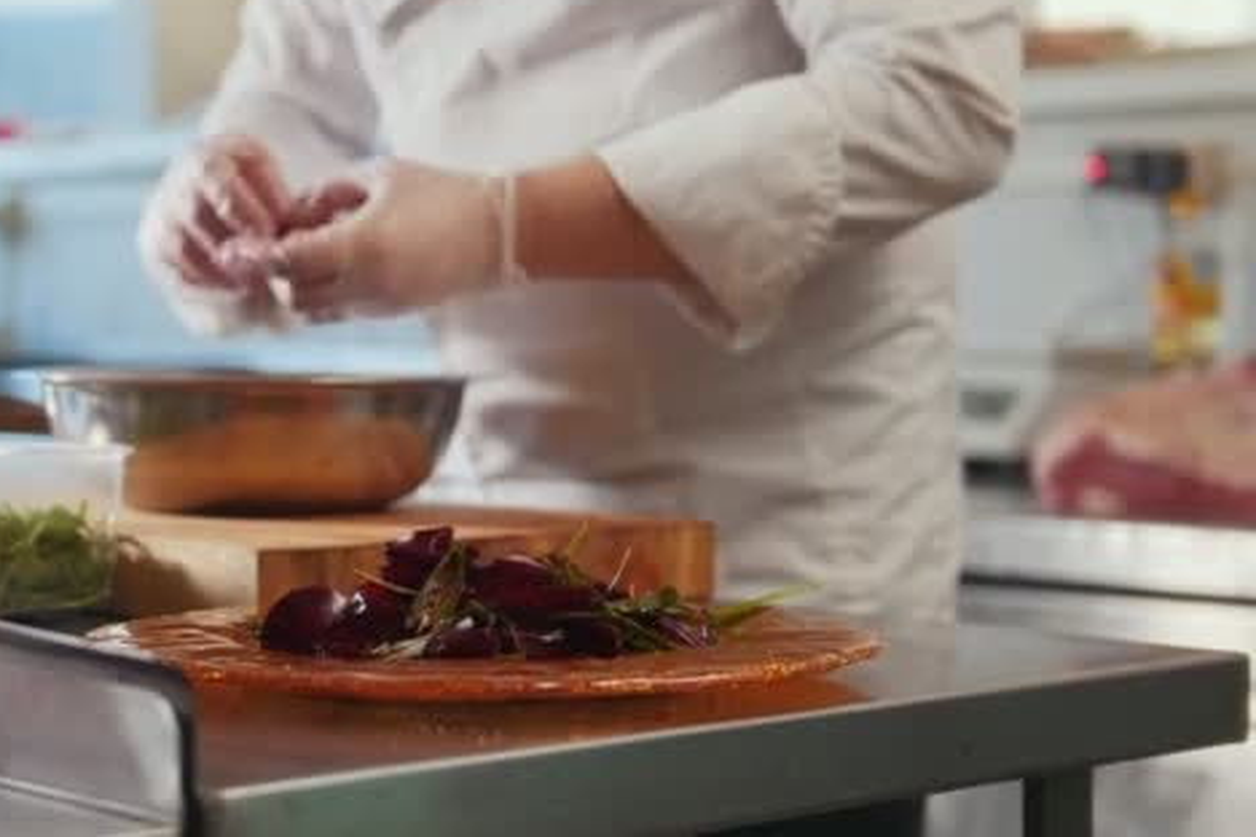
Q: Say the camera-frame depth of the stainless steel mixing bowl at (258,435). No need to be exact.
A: Seen from the camera, the stainless steel mixing bowl at (258,435) lies at a depth of 212cm.
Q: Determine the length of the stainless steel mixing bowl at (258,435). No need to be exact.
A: Measured along its longest side, the stainless steel mixing bowl at (258,435) is about 21cm.
